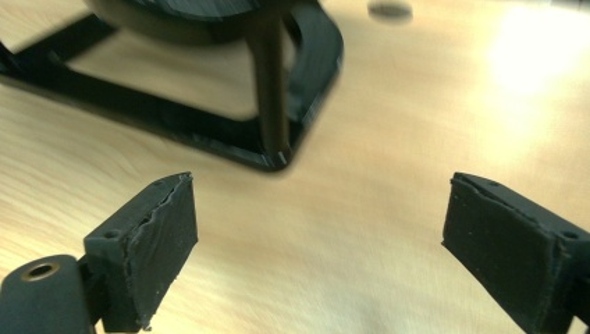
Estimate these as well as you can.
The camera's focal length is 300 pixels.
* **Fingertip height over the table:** 0.059 m
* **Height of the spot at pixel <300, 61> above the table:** 0.016 m
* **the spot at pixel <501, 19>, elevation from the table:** 0.000 m
